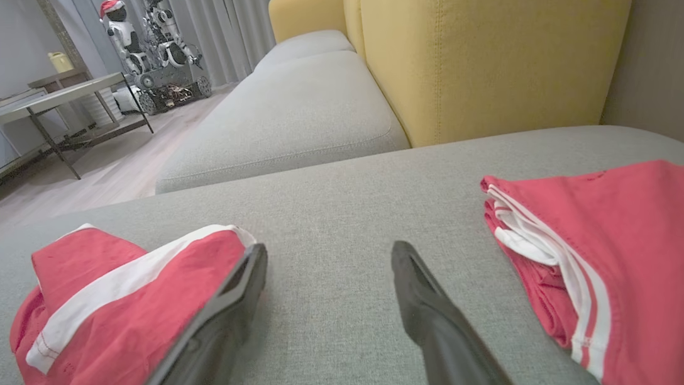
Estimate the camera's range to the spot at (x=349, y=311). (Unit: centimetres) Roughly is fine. 22 centimetres
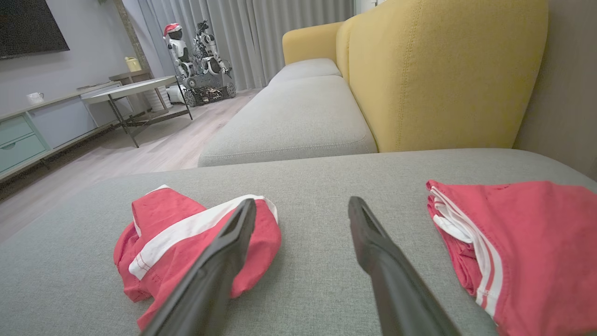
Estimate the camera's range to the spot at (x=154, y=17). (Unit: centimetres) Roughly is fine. 331 centimetres
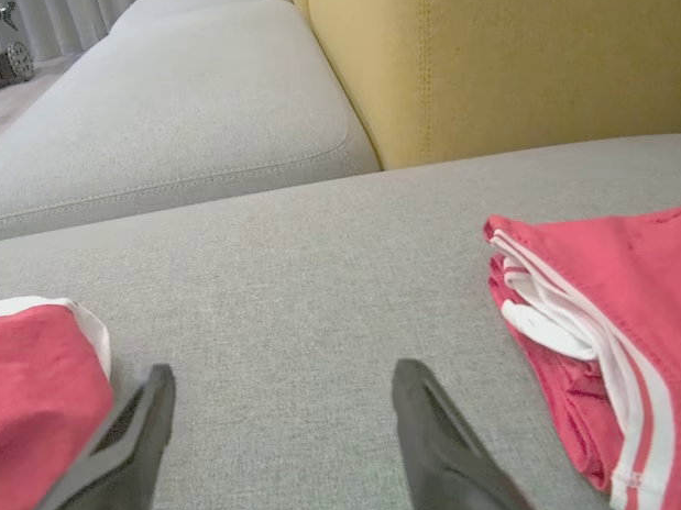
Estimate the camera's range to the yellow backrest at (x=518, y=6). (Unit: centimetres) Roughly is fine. 52 centimetres
